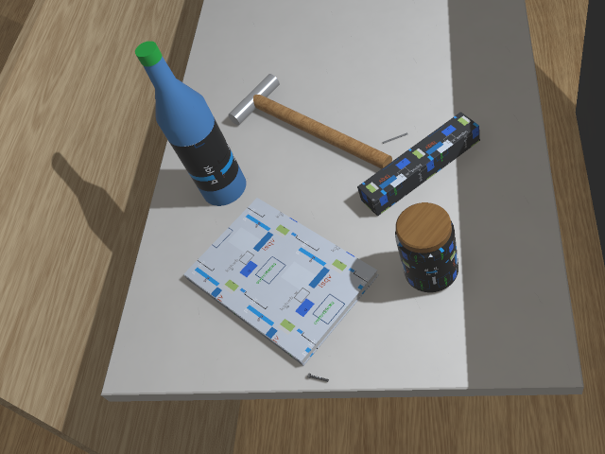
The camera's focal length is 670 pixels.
The box at pixel (419, 164) sits 100.1 cm from the camera.
Checking the book at pixel (282, 279) against the hammer at pixel (303, 123), the farther from the camera turns out to be the hammer.
As the crow flies, pixel (316, 63) to pixel (284, 247) is 40.9 cm.
Out of the jar at pixel (427, 247) and pixel (588, 240), the one further from the camera is pixel (588, 240).
Relative to the camera, pixel (316, 63) sits at a depth of 123.8 cm.
The camera is separated from pixel (284, 247) by 100.6 cm.
